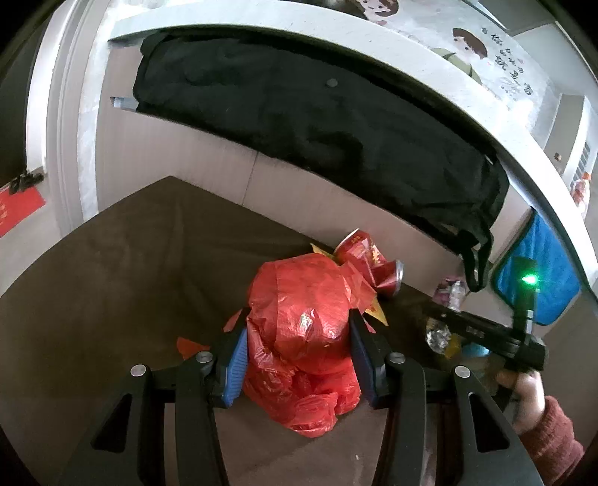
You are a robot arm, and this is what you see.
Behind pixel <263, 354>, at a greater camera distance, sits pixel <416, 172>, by 0.17 meters.
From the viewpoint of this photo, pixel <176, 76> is 0.25 meters away.
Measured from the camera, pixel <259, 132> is 0.28 meters away.
